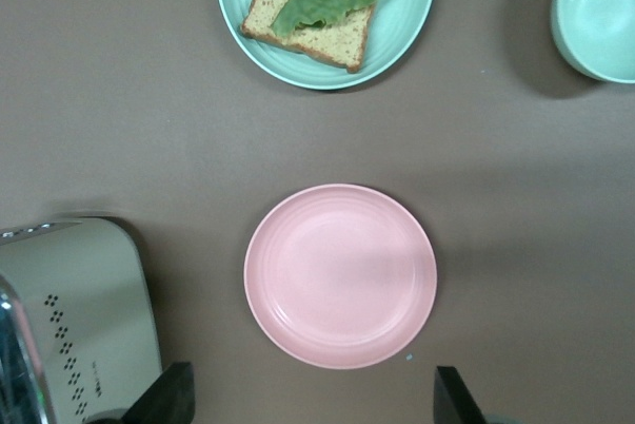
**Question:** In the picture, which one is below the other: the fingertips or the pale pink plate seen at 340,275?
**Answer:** the fingertips

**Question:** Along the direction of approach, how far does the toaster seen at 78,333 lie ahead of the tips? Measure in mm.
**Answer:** approx. 163 mm

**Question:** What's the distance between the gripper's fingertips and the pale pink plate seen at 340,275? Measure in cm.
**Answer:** approx. 27.8 cm

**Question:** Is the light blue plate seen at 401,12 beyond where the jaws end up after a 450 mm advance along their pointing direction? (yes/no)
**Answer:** no

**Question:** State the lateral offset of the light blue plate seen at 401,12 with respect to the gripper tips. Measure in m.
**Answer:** right 0.068 m

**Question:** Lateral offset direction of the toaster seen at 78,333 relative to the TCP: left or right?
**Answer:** left

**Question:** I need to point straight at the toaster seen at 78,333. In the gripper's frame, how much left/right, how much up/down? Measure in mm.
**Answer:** left 204 mm, then down 34 mm

